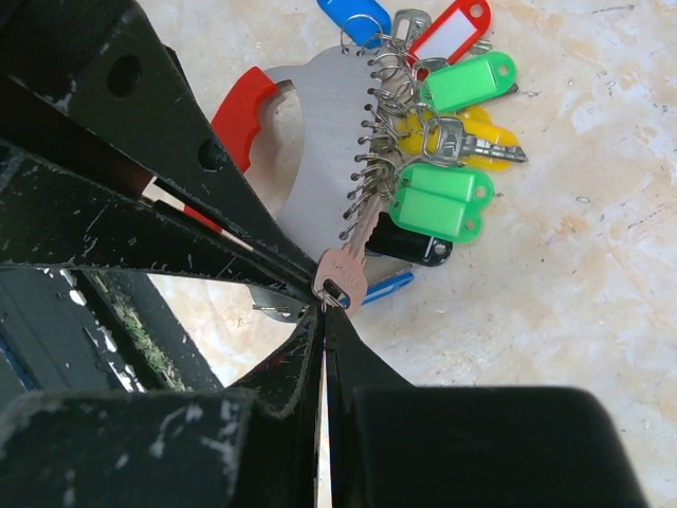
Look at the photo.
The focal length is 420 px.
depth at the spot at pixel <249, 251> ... 12.7 cm
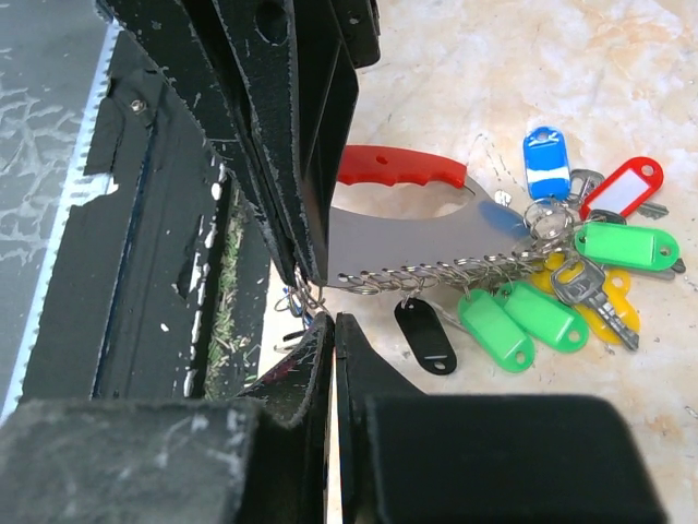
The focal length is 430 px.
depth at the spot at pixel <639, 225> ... 22.6 cm
